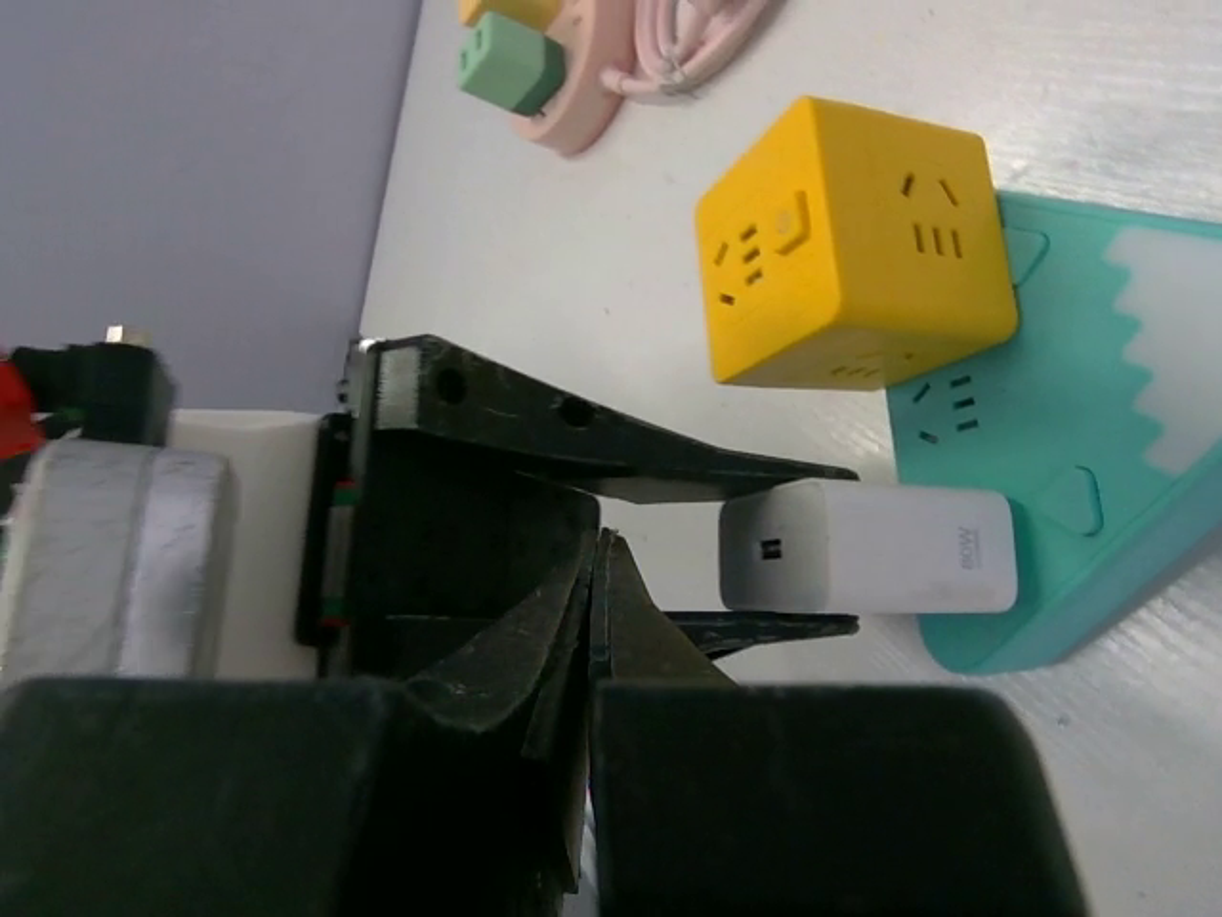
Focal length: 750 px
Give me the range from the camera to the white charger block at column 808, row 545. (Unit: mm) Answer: 176 mm
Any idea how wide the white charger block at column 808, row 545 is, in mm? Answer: 30 mm
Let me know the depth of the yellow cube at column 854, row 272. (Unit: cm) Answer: 17.4 cm
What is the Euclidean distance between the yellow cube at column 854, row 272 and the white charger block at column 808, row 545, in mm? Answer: 64 mm
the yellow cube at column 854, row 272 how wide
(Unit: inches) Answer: 3.1 in
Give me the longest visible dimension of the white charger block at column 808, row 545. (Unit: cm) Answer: 7.4 cm
